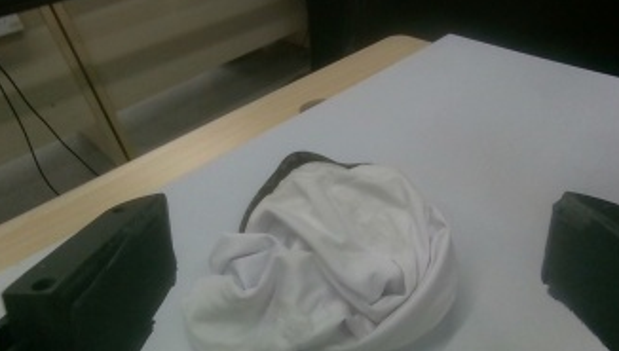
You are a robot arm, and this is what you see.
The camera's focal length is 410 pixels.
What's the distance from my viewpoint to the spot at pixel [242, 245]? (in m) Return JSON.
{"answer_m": 0.270}
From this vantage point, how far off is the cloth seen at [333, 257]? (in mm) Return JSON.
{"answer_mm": 245}
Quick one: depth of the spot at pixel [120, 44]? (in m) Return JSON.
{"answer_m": 1.396}
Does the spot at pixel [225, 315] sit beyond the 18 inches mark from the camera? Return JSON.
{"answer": false}
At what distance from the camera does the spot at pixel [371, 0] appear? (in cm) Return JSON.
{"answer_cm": 124.3}
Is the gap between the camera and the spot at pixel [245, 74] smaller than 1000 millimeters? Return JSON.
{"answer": false}
